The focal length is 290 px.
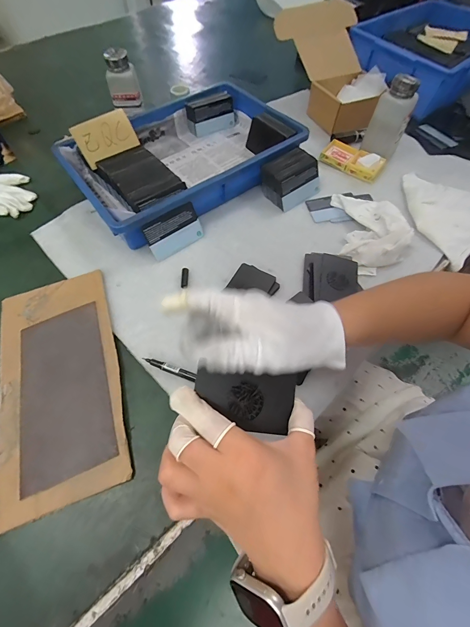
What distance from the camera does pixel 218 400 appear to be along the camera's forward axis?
0.779 feet

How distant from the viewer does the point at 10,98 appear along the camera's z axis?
0.616 meters

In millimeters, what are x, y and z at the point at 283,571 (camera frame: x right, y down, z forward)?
(31, 166, 189)

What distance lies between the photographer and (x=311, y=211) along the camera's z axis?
1.616 ft

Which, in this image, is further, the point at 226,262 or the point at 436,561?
the point at 226,262

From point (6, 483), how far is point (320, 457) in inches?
15.00

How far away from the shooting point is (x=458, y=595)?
0.177m

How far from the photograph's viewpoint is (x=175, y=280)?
41.9cm

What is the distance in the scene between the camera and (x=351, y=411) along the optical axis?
0.477 metres

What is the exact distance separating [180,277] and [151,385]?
155 millimetres

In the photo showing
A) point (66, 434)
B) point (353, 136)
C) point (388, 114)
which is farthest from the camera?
point (353, 136)

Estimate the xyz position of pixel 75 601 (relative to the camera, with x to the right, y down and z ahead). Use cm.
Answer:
(-13.9, 25.0, 25.5)

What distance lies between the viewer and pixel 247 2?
883 mm

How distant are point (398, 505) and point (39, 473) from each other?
13.53 inches

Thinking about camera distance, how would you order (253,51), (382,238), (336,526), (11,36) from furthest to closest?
1. (11,36)
2. (253,51)
3. (382,238)
4. (336,526)

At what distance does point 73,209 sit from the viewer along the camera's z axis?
0.488 m

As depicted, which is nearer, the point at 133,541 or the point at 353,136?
the point at 133,541

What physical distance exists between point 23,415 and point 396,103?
0.695 metres

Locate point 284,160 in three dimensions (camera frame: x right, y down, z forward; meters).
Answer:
(0.080, -0.246, 0.471)

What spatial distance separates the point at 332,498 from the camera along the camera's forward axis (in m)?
0.366

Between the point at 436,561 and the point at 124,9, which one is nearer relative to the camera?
the point at 436,561

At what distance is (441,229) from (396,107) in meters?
0.218

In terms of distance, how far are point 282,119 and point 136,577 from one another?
66.1 centimetres
